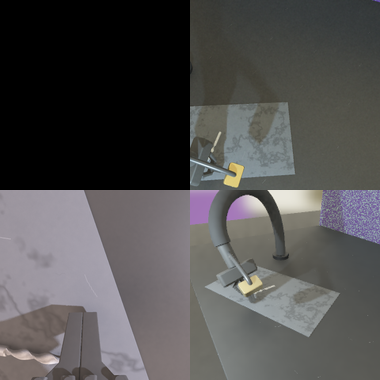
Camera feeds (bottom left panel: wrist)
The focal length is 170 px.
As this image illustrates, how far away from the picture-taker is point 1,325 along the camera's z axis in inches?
6.04

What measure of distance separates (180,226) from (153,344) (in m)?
0.085

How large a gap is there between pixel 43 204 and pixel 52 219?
11 mm

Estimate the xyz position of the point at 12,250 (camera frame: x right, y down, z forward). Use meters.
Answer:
(-0.061, -0.025, 0.125)

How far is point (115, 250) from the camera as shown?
0.361ft

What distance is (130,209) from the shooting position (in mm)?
99

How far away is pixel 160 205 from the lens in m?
0.096

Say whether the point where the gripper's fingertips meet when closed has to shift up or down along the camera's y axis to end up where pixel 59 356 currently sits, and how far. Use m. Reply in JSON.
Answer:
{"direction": "down", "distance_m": 0.040}

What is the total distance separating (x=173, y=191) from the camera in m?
0.092

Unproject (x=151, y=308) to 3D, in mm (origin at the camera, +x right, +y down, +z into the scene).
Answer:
(40, 16, 118)

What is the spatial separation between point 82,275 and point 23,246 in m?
0.047

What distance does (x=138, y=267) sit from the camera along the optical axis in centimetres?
11.0

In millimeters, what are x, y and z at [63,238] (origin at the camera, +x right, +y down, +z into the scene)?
(-21, -31, 113)

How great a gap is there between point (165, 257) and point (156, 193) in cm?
3.7

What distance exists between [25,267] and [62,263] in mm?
31

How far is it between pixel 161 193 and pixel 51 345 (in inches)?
5.53

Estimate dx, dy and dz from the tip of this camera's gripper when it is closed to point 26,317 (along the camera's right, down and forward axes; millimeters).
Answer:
(-50, 3, 22)

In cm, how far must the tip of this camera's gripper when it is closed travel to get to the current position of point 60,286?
3.0

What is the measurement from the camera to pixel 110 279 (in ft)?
0.379

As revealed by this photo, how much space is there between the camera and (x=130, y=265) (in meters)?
0.111

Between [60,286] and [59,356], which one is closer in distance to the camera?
[60,286]

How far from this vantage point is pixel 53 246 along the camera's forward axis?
116mm
